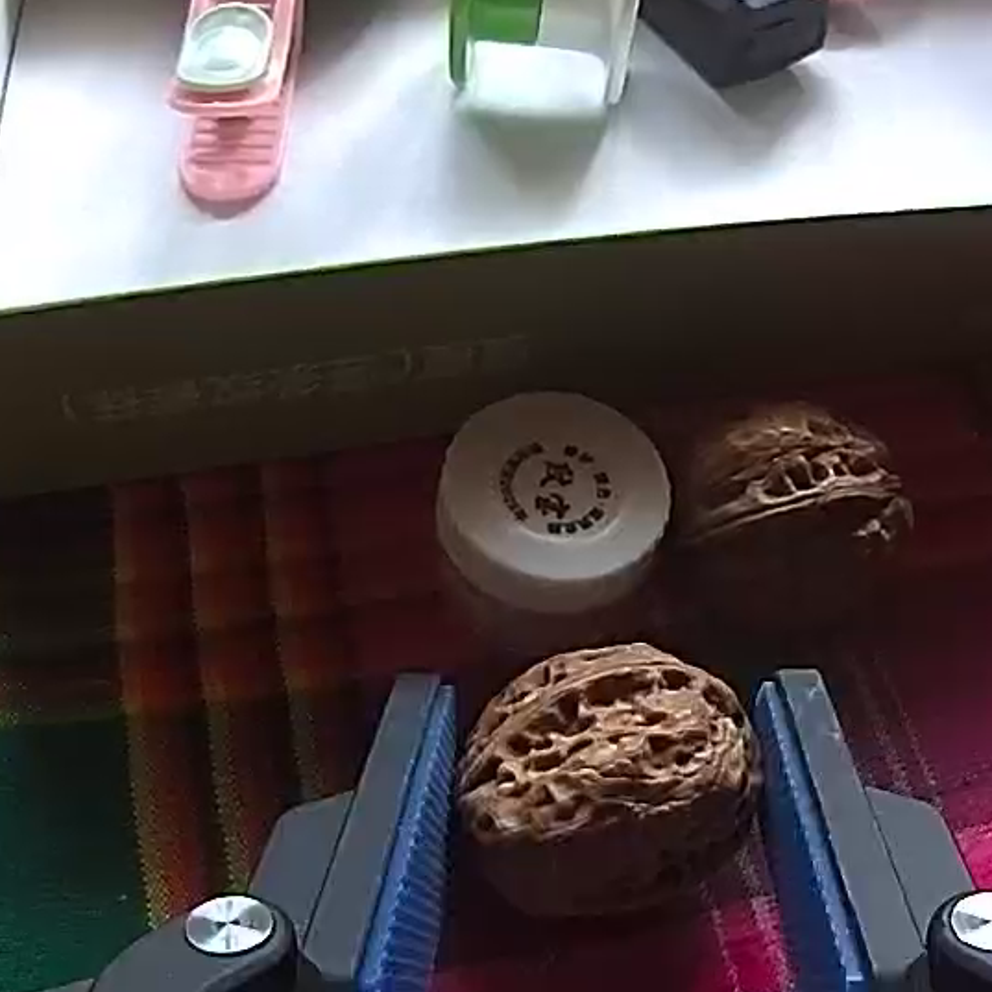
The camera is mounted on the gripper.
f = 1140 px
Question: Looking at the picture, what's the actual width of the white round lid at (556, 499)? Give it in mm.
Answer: The real-world width of the white round lid at (556, 499) is close to 26 mm.

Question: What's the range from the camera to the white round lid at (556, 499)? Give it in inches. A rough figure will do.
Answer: The white round lid at (556, 499) appears at a camera distance of 5 in.

